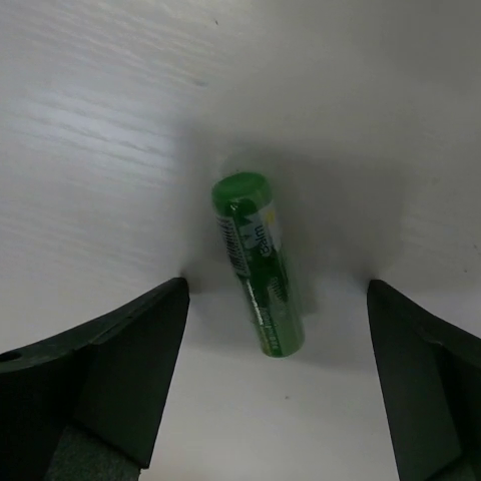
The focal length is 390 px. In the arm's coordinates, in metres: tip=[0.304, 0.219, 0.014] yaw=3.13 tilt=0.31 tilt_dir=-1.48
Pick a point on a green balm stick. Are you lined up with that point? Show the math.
Green balm stick: at (258, 264)
Spot straight below the gripper: (276, 288)
Offset right in the image ≈ -0.003 m
Offset up in the image ≈ 0.024 m
Image right, in the arm's axes = (cos(yaw), sin(yaw)) = (cos(3.13), sin(3.13)) = (-1.000, 0.012)
Image up, in the arm's axes = (-sin(yaw), cos(yaw)) = (-0.012, -1.000)
Move = offset right × image right + offset up × image up = -0.003 × (-1.000, 0.012) + 0.024 × (-0.012, -1.000) = (0.003, -0.024) m
Target = tip + move = (0.304, 0.219) + (0.003, -0.024) = (0.307, 0.195) m
Distance to move = √(0.003² + (-0.024)²) = 0.024 m
Lined up (within 0.02 m)? 0.024 ≥ 0.02, so no
